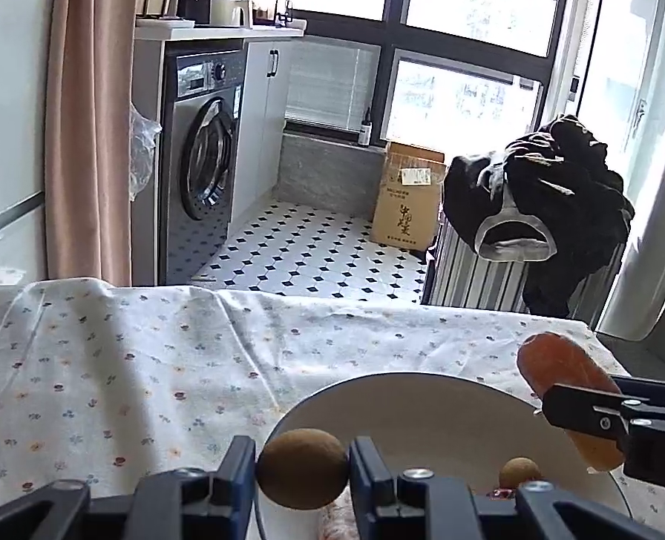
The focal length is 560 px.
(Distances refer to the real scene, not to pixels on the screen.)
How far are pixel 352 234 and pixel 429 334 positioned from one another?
7.085ft

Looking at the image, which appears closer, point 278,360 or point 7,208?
point 278,360

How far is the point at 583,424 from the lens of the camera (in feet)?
0.635

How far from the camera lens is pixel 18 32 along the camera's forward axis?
0.844m

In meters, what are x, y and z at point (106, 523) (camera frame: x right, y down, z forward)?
(-0.039, 0.044, 0.083)

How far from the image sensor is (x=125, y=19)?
105.3 centimetres

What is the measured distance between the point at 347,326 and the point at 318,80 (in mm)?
2508

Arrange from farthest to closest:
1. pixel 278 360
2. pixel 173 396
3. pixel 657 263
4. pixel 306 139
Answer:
pixel 306 139 → pixel 657 263 → pixel 278 360 → pixel 173 396

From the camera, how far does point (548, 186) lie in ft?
3.597

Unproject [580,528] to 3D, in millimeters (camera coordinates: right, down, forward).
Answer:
(42, 42, 78)

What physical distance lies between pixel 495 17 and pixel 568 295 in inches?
71.20

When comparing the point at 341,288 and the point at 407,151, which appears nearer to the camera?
the point at 341,288

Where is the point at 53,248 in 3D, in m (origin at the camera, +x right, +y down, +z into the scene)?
(-0.604, -0.056, 1.096)

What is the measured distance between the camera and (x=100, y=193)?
1.165 m

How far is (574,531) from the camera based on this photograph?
0.079m

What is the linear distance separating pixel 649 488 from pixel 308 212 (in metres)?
2.523

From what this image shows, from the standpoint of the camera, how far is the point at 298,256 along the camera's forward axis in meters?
2.312

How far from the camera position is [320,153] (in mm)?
2754

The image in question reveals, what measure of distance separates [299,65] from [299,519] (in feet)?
8.994

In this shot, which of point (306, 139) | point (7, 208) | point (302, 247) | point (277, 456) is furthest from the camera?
point (306, 139)

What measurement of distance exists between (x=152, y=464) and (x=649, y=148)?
4.848ft

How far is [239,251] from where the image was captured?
226.2cm
